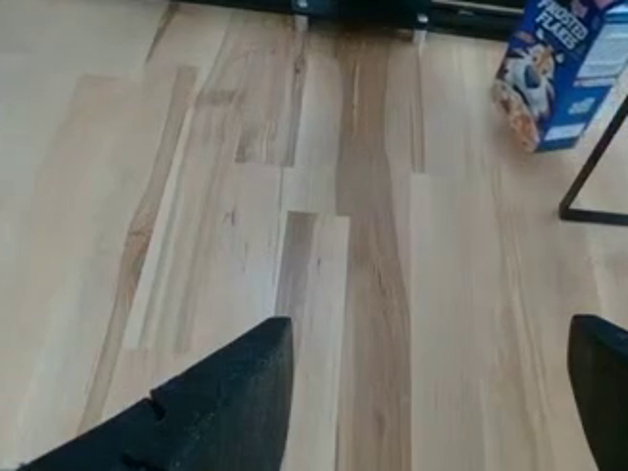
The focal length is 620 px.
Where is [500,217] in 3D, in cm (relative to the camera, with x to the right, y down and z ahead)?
(14.1, -1.4, 45.5)

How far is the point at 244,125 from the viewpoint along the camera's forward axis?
49.4cm

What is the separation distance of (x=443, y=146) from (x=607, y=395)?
422 mm

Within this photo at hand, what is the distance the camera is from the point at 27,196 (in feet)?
1.46

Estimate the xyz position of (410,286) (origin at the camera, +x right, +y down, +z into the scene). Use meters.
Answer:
(0.067, 0.034, 0.418)

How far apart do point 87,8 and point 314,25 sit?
0.20 metres

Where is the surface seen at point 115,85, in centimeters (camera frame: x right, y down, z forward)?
(-15.6, -12.0, 51.2)

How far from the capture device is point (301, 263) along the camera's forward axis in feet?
1.39

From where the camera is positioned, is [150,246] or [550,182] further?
[550,182]

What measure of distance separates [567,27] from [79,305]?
36.3cm

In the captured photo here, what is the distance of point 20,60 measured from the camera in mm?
520

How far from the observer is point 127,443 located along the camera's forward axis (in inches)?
2.60

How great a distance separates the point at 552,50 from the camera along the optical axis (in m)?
0.42

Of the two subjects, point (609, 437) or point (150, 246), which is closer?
point (609, 437)

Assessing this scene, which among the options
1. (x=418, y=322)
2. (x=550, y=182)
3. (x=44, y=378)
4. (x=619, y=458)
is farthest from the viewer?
(x=550, y=182)

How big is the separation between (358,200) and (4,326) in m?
0.24

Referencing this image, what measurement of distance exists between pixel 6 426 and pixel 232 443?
0.33 metres

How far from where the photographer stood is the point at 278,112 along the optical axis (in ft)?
1.65

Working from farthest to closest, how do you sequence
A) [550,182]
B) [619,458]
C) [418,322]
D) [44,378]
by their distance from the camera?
[550,182] > [418,322] > [44,378] > [619,458]

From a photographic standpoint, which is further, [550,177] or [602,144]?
[550,177]

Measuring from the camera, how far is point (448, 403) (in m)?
0.37

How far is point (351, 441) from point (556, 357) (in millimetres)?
146

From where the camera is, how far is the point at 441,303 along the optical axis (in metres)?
0.41
